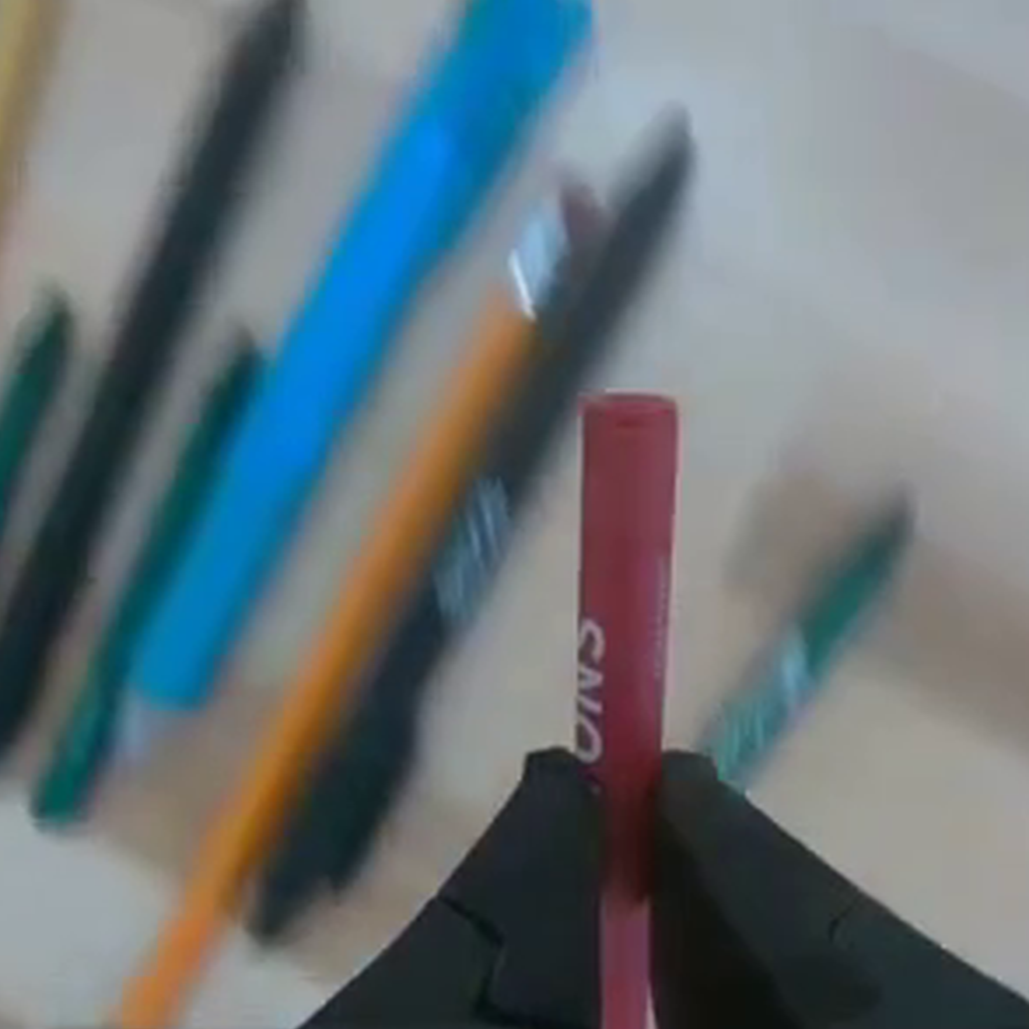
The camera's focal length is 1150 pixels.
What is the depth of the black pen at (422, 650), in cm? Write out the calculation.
True size ≈ 14.5 cm
Edges: (279, 935), (686, 129)
Size in pixels = √((686 − 279)² + (935 − 129)²) = 903 px
Distance = focal length × true size ÷ size in pixels = 1150 × 14.5 ÷ 903 = 18.5 cm
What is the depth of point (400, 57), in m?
0.18
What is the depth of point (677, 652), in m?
0.18
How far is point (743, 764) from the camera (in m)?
0.18
